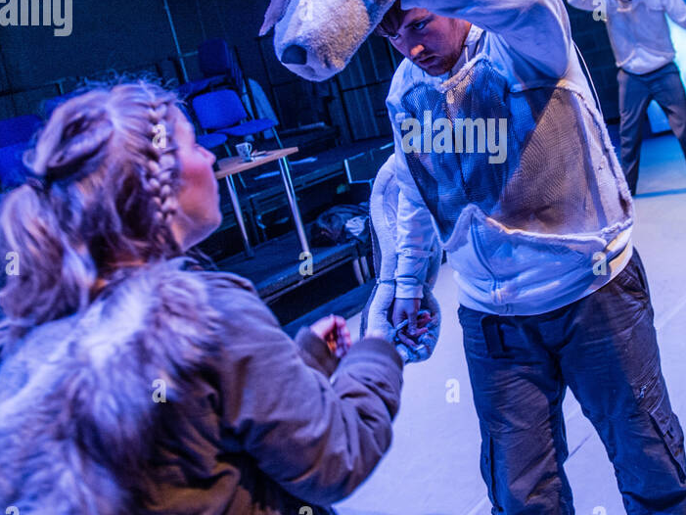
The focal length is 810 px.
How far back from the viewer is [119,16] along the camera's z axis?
10.8 meters

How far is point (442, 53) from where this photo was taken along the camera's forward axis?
5.30 ft

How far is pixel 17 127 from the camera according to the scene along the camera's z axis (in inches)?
322

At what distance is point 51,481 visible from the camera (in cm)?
108

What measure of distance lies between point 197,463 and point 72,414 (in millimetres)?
165

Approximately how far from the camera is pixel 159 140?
45.7 inches

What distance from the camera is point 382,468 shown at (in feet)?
11.3

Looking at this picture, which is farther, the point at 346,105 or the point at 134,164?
the point at 346,105

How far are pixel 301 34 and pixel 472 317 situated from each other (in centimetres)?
94

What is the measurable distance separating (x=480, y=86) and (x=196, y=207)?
2.24 ft

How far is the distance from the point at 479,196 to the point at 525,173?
0.12 m

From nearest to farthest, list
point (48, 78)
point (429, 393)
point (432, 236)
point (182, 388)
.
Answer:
point (182, 388) → point (432, 236) → point (429, 393) → point (48, 78)

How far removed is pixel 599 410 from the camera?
1.80 m

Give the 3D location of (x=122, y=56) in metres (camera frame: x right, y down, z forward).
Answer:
(-2.86, -2.66, 10.91)

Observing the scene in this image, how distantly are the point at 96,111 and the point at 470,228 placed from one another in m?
0.87

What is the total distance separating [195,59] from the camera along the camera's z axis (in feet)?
37.6

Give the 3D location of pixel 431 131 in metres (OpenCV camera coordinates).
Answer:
(0.19, -0.27, 1.70)

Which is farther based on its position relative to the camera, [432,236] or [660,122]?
[660,122]

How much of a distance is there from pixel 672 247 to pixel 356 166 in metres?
2.84

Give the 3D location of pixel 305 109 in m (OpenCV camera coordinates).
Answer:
(-0.53, -2.16, 11.78)

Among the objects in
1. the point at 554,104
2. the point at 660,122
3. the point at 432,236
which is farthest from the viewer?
the point at 660,122

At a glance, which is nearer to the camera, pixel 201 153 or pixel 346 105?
pixel 201 153

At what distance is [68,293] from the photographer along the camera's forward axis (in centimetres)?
112
